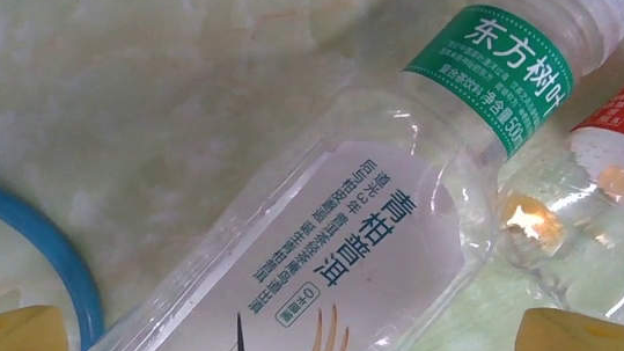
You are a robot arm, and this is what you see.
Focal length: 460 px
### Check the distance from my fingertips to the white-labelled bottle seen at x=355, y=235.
2.2 centimetres.

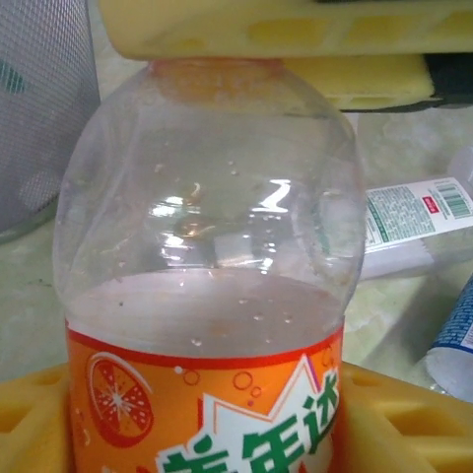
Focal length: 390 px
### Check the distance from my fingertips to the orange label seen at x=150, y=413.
3.7 centimetres.

